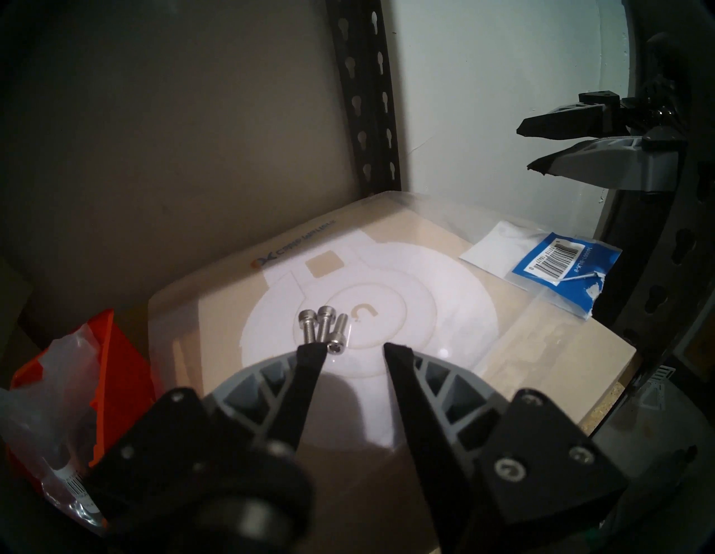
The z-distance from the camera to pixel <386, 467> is 3.4 inches.
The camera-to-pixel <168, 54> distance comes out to 7.2 inches.
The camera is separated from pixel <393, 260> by 6.9 inches.
